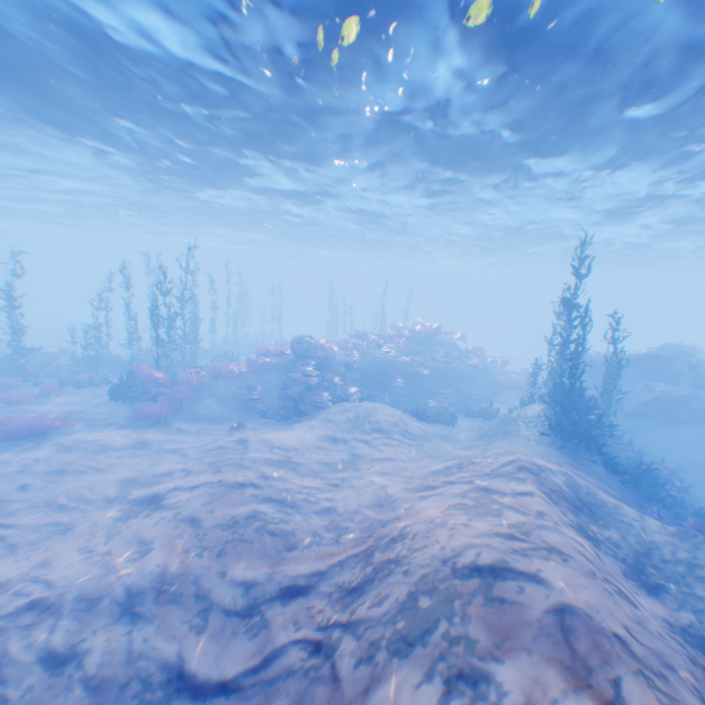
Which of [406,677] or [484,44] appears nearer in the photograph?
[406,677]

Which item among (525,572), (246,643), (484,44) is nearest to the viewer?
(525,572)

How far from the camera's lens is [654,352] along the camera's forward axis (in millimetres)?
20494

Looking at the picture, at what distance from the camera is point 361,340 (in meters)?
25.9

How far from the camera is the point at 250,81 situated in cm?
1158

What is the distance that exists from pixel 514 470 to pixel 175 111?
17.1 metres

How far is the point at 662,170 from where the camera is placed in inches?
630

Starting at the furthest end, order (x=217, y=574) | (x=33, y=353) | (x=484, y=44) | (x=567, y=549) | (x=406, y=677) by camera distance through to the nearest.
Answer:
(x=33, y=353), (x=484, y=44), (x=217, y=574), (x=567, y=549), (x=406, y=677)

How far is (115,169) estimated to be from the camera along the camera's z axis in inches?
859

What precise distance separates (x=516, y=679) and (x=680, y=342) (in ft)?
113

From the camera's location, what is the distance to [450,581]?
402 cm

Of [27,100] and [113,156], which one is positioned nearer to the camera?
[27,100]

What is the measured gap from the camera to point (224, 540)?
6896 mm

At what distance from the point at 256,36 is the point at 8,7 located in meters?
6.27

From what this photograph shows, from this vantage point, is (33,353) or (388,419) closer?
(388,419)

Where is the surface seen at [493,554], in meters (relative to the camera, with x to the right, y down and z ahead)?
(1.62, 2.35, 4.19)

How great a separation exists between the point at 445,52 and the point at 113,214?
38.8 meters

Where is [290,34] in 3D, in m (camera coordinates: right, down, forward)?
(-1.62, -8.30, 9.33)

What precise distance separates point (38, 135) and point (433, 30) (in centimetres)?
1944

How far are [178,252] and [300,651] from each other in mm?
81679

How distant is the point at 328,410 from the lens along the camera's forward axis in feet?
51.6

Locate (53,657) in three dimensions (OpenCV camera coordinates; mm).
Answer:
(-4188, 4262, 5066)

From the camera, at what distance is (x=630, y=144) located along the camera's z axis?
13.9 meters
